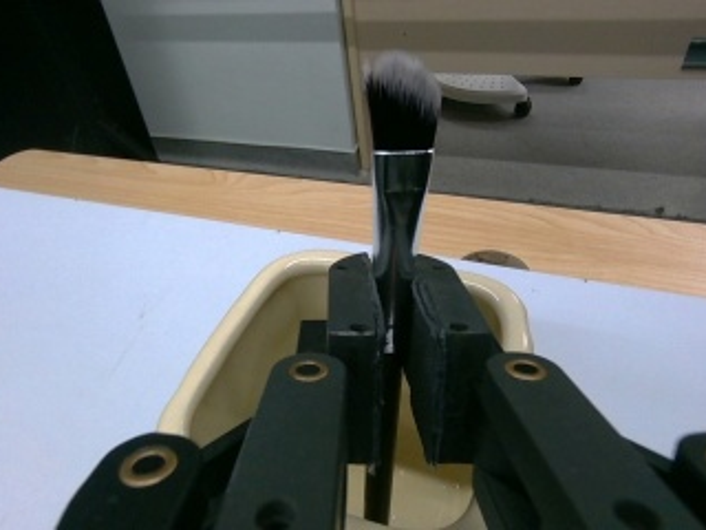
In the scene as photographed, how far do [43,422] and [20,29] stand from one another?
1372 mm

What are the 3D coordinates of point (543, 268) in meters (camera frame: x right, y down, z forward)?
(0.125, 0.002, 0.315)

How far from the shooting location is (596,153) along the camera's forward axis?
4.898 ft

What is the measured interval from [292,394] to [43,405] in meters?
0.251

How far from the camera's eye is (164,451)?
0.189ft

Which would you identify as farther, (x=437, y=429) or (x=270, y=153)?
(x=270, y=153)

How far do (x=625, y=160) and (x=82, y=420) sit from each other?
1593mm

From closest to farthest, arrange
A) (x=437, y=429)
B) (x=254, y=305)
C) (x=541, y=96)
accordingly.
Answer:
(x=437, y=429) → (x=254, y=305) → (x=541, y=96)

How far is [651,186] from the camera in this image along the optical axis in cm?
134.2

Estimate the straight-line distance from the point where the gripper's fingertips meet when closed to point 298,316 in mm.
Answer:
57

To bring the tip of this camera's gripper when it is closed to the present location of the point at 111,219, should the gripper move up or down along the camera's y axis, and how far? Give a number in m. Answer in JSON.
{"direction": "up", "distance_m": 0.043}

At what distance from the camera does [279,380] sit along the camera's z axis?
0.223 ft

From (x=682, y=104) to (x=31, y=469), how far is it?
203.3 centimetres

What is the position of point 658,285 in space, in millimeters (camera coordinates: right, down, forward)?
(187, 13, 294)

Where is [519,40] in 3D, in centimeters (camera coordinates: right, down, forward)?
(40.8, -55.0, 117.6)

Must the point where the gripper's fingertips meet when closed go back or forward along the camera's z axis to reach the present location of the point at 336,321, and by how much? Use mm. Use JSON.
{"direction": "back", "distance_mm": 31}

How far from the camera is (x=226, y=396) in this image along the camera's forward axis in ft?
0.424

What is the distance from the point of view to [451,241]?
0.343 meters

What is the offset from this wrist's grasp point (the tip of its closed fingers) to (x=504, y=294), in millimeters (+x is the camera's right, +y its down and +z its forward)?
(34, 2, 19)

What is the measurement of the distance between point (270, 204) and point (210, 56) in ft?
4.063

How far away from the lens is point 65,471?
0.222m

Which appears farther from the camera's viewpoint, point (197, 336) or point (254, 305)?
point (197, 336)

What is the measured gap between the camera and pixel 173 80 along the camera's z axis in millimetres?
1533

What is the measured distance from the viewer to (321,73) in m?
1.376

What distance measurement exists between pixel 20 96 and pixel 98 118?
198 millimetres

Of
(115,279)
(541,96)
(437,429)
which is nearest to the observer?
(437,429)

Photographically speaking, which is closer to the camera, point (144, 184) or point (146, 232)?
point (146, 232)
